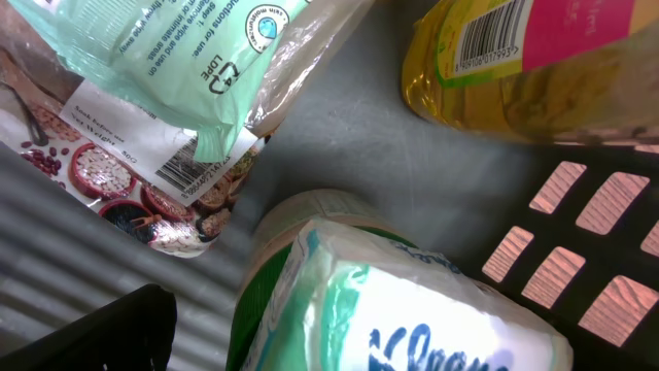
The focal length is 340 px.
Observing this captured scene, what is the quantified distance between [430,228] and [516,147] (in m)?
0.057

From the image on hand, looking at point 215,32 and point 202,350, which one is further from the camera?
point 202,350

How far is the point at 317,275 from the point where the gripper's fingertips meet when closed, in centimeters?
5.4

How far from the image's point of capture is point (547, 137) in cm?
8.9

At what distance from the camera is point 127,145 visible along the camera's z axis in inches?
4.27

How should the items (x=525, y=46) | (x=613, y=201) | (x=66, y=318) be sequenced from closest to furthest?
1. (x=525, y=46)
2. (x=613, y=201)
3. (x=66, y=318)

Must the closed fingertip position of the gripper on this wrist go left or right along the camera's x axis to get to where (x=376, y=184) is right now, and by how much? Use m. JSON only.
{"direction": "right", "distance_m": 0.023}

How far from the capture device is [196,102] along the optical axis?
0.089 meters

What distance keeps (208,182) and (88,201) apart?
42 mm

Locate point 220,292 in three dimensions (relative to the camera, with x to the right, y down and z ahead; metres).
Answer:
(-0.052, 0.050, 0.157)

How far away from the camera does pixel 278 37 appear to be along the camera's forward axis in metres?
0.090

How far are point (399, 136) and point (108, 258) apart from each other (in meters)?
0.141

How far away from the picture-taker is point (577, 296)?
0.116m

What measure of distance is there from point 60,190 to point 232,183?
7.5 cm

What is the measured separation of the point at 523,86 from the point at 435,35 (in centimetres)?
5.5

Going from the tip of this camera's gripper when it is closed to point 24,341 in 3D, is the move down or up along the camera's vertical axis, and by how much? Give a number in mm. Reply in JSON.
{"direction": "down", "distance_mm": 34}

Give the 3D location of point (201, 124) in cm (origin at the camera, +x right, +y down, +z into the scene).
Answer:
(-3.7, -1.8, 9.5)

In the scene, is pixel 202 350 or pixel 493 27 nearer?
pixel 493 27

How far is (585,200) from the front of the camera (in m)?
0.132

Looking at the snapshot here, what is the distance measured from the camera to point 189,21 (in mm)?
82

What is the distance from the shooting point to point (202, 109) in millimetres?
91

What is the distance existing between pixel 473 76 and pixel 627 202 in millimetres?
78

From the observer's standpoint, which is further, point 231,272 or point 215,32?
point 231,272

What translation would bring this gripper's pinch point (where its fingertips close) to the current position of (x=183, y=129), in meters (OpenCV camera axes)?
(-0.045, -0.052, 0.010)

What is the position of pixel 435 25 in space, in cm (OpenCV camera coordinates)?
(4.1, -6.3, 13.0)

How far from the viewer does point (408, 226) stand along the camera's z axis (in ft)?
0.544

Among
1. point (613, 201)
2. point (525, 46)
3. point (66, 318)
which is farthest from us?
point (66, 318)
